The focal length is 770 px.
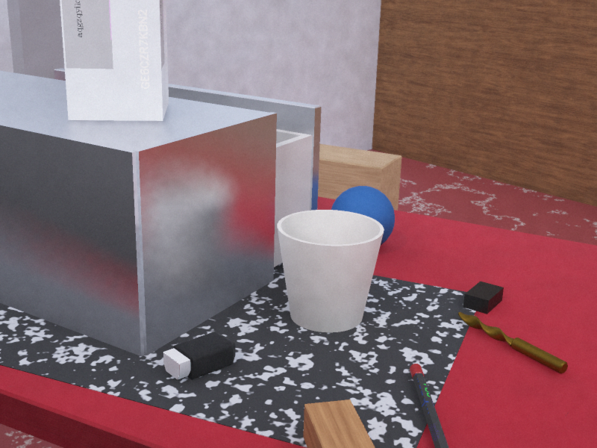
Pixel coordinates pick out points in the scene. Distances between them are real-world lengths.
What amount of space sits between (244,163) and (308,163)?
125 mm

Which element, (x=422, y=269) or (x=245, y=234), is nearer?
(x=245, y=234)

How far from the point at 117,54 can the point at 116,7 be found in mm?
35

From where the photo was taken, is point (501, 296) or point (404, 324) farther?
point (501, 296)

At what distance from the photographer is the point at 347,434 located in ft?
1.476

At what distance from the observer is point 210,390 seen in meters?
0.538

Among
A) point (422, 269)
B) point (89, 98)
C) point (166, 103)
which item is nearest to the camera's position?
point (89, 98)

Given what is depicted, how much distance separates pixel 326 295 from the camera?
60.7 centimetres

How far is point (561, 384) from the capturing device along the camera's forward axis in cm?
56.0

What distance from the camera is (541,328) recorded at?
0.644m

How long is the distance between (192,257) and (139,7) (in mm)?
196

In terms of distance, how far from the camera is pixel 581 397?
54.4 centimetres

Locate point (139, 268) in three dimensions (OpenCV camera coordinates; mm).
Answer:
(-115, 32, 558)

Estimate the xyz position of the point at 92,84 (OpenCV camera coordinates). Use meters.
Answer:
(-0.162, -0.110, 0.607)

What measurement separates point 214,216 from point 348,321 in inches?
5.40

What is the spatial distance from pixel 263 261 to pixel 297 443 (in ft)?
0.787

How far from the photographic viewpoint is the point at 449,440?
19.37 inches

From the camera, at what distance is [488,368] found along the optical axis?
579 mm

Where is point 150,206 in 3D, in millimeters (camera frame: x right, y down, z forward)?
(-106, -13, 550)

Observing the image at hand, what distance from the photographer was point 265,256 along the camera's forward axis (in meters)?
0.698

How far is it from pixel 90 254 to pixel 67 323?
0.074 m

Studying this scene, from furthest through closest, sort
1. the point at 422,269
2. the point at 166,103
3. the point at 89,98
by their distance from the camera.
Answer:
the point at 422,269, the point at 166,103, the point at 89,98
